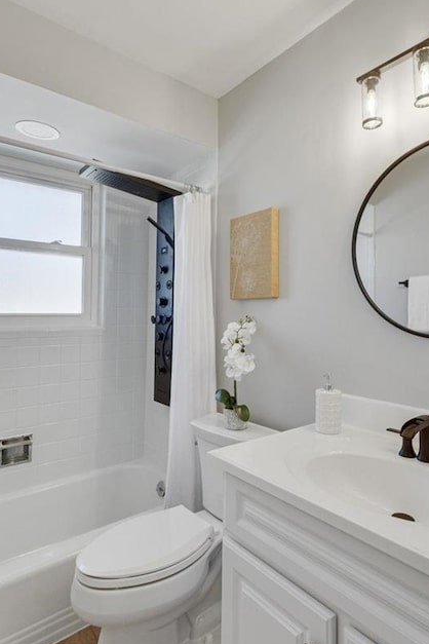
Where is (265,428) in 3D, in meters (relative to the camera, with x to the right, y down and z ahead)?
(0.23, 0.47, 1.65)

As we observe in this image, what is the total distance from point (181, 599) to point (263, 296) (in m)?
1.17

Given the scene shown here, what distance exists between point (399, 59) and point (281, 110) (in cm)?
56

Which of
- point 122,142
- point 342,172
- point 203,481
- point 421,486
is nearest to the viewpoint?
point 421,486

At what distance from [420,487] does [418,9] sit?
1.44 meters

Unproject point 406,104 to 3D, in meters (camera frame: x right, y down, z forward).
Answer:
(0.63, -0.70, 1.20)

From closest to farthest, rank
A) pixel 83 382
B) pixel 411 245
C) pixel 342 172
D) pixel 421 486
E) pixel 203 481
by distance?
pixel 421 486 < pixel 411 245 < pixel 342 172 < pixel 203 481 < pixel 83 382

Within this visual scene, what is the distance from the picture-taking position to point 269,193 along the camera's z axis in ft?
5.58

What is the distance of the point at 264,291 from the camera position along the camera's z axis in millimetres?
1665

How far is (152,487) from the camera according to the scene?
2412mm

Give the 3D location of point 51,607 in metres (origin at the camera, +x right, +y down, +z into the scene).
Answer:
(-0.65, 1.16, 1.59)

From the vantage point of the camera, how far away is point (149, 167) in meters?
2.35

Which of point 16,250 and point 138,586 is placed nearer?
point 138,586

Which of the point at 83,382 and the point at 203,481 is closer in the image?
the point at 203,481

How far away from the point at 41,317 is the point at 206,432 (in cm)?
126

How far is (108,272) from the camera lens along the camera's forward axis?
251cm

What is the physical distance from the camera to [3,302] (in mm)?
2251

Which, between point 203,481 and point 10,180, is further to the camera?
point 10,180

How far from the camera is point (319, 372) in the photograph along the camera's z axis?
4.77ft

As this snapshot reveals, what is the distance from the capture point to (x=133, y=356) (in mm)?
2610

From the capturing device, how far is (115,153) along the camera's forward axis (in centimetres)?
216

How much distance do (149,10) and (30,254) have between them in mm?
1394

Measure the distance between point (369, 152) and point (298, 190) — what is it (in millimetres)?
332
